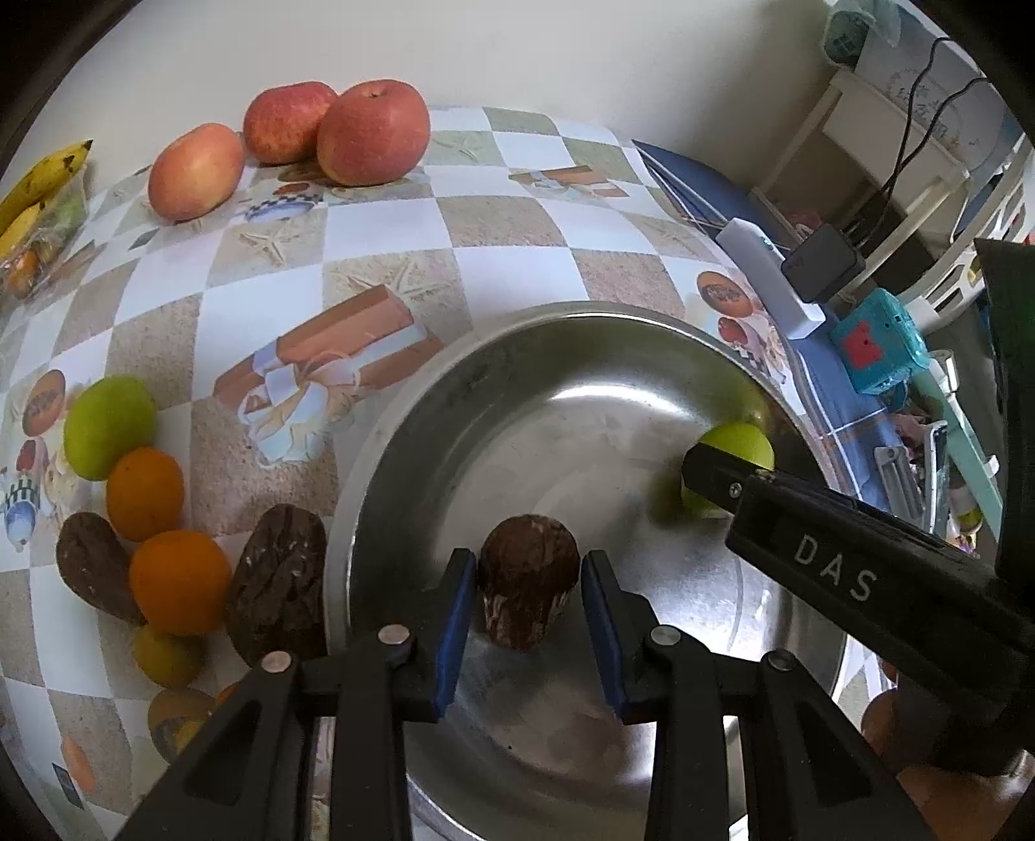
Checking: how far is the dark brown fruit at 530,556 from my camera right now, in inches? 4.4in
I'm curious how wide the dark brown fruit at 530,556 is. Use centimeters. 3.0cm
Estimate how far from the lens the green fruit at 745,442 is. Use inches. 6.0in
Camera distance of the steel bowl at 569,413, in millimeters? 171mm
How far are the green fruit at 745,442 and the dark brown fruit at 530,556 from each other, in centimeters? 10.8cm
